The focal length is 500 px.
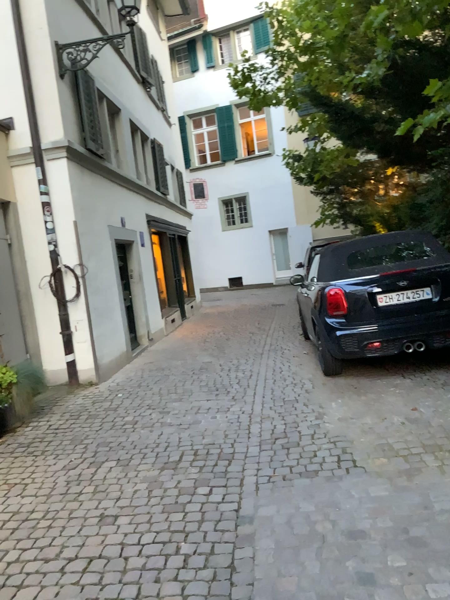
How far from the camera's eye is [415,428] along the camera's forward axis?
352 cm

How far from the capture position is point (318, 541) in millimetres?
2342

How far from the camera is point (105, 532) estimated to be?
266cm

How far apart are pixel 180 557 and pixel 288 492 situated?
2.51 feet

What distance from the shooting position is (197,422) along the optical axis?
4.33 metres

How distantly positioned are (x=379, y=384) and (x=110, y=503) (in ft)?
8.98

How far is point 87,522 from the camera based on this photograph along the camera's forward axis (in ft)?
9.12

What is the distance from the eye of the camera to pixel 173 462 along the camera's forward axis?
11.5ft

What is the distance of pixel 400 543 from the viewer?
2.24m

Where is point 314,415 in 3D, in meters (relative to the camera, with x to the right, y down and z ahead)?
(0.74, 1.00, 4.13)

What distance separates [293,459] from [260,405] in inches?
50.5

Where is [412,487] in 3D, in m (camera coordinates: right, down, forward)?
(1.03, 1.06, 2.73)

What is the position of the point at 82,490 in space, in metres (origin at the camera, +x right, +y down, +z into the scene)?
(-0.91, 1.25, 3.20)

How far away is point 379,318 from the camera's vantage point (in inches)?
195

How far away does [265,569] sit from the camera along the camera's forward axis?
7.23ft
